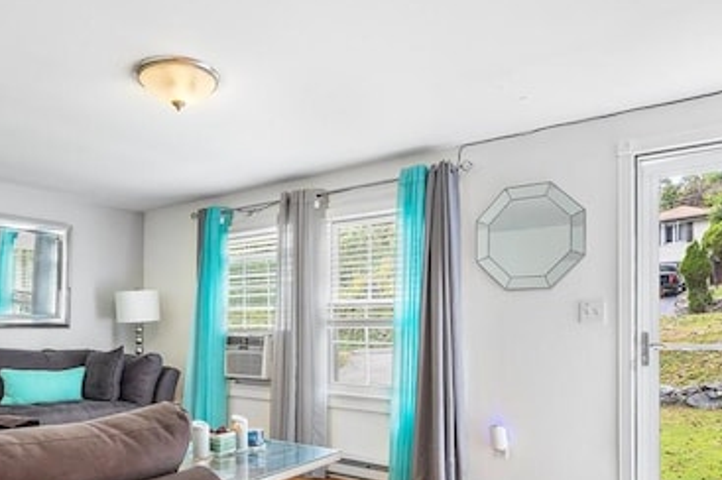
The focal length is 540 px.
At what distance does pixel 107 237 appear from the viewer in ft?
16.6

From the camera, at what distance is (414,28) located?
222cm

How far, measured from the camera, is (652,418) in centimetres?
297

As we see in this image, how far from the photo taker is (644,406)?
2971mm

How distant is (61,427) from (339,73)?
77.3 inches

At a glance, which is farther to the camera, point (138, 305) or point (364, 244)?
point (138, 305)

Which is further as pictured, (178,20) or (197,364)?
(197,364)

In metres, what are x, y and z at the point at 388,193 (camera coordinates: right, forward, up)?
(0.17, 3.88, 0.31)

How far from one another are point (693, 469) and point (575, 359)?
2.61 ft

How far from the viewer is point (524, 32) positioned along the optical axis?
2280mm

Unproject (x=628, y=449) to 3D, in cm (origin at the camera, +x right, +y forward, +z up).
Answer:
(140, 290, -112)

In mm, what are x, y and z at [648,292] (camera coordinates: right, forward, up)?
(1534, 3063, -298)

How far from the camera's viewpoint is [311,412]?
12.6 ft

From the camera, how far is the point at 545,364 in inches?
126

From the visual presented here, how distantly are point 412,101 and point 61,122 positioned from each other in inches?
77.8

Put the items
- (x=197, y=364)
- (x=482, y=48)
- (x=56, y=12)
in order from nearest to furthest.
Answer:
1. (x=56, y=12)
2. (x=482, y=48)
3. (x=197, y=364)

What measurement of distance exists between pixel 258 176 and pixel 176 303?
168 cm

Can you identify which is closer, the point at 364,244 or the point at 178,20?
the point at 178,20

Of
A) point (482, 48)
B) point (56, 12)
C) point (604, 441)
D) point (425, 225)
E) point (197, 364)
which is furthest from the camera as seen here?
point (197, 364)

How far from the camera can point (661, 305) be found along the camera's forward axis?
3.05 metres

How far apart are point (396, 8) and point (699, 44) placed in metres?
1.30

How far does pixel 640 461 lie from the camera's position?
9.57 ft

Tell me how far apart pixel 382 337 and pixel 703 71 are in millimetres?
2308
